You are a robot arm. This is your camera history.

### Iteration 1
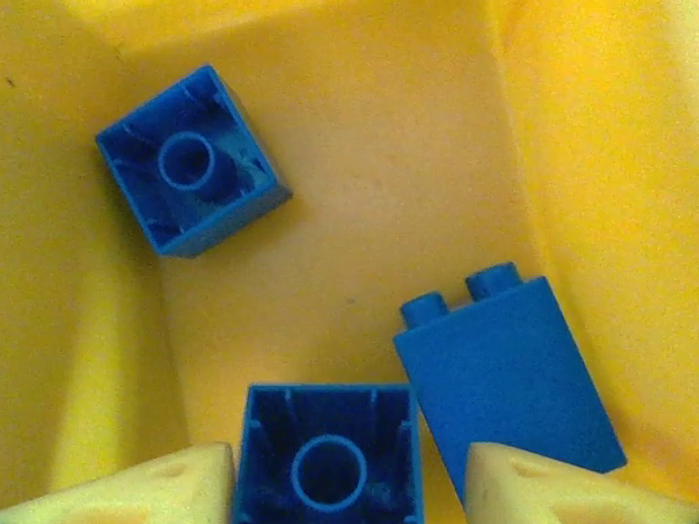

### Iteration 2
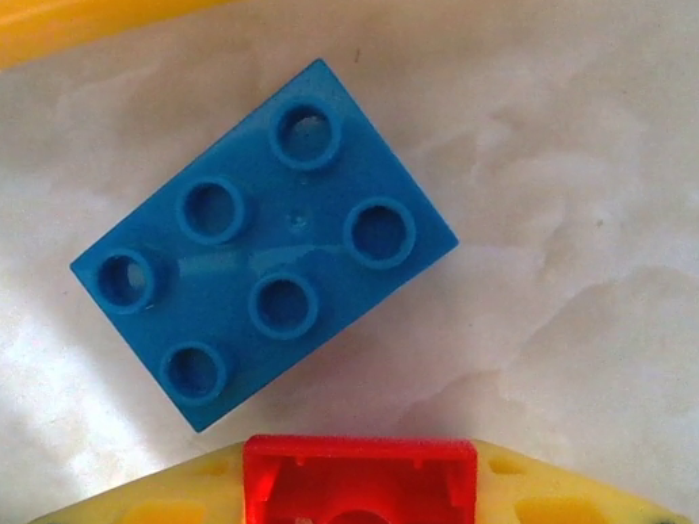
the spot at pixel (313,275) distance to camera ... 0.07 m
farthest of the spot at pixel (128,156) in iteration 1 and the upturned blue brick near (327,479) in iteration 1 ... the spot at pixel (128,156) in iteration 1
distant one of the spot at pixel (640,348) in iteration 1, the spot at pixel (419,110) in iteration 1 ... the spot at pixel (419,110) in iteration 1
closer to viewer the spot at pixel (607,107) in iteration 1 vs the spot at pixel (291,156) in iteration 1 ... the spot at pixel (607,107) in iteration 1
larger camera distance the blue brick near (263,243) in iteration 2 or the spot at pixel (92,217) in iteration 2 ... the spot at pixel (92,217) in iteration 2
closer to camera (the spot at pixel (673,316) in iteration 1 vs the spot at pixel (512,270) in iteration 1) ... the spot at pixel (673,316) in iteration 1
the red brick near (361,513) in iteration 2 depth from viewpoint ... 0.07 m
